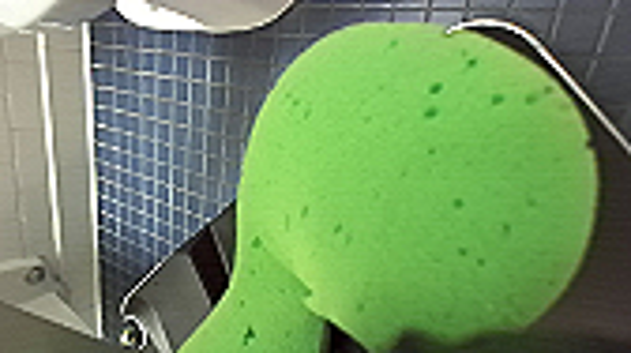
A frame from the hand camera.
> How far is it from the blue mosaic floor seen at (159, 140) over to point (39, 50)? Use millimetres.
Roughly 369 millimetres
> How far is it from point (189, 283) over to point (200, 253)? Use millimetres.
Roughly 40 millimetres
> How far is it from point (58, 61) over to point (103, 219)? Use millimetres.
Roughly 458 millimetres
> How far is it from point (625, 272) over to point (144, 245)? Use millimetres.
Roughly 984 millimetres
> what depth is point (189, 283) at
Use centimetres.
Roughly 42.9 centimetres
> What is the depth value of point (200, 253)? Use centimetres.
Roughly 43.9 centimetres
